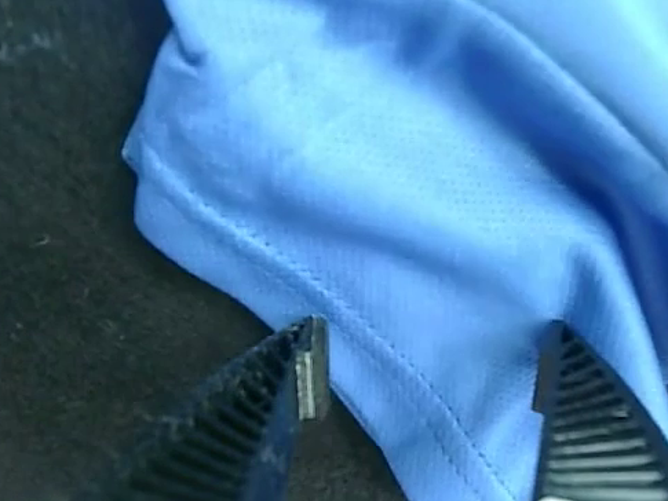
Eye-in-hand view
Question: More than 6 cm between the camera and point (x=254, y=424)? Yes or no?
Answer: yes

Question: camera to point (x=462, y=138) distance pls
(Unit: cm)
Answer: 11.7 cm

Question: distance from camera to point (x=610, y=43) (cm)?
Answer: 10.4 cm

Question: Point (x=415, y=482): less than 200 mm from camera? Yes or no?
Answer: yes

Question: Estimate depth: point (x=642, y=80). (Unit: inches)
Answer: 4.1 in

